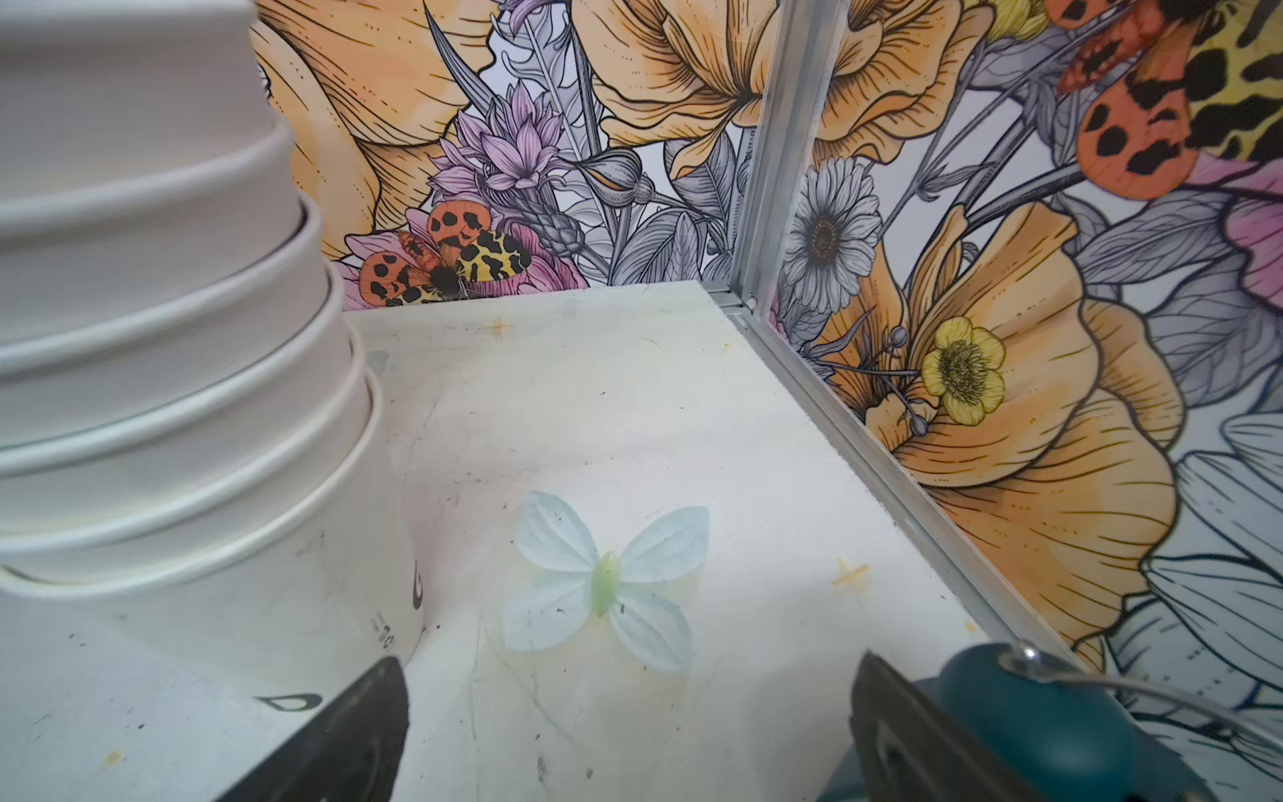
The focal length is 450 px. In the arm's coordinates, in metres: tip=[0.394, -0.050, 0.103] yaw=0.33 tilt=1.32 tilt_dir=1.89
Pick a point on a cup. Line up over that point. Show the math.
Cup: at (104, 248)
Spot straight below the gripper: (623, 797)
Error right in the picture ~ -0.093 m
Error up in the picture ~ 0.036 m
Picture right, in the arm's axes = (cos(yaw), sin(yaw)) = (cos(0.33), sin(0.33)) = (0.946, 0.324)
Picture up, in the arm's axes = (-sin(yaw), cos(yaw)) = (-0.324, 0.946)
Move = error right * picture right + error up * picture up = -0.093 * (0.946, 0.324) + 0.036 * (-0.324, 0.946) = (-0.100, 0.004) m
New position = tip + move = (0.394, -0.050) + (-0.100, 0.004) = (0.294, -0.046) m
Length of the move = sqrt((-0.100)**2 + 0.004**2) = 0.100 m
Lined up already (within 0.02 m)? 0.100 >= 0.02, so no
